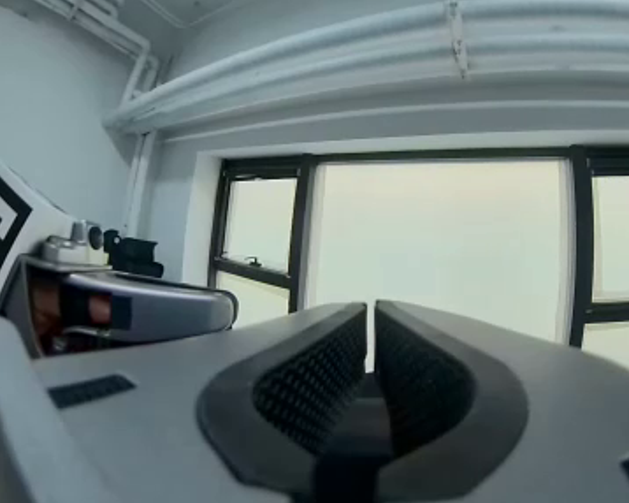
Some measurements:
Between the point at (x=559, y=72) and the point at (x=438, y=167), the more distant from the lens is the point at (x=438, y=167).
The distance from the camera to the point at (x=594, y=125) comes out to 2.1 feet.
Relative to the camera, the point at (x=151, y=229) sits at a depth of 7.9 feet.
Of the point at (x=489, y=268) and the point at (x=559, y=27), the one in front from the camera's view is the point at (x=559, y=27).
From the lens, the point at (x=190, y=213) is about 6.8 feet away.
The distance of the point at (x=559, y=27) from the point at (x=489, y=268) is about 3.9 feet.
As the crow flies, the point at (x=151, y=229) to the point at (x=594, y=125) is 10.6 feet.
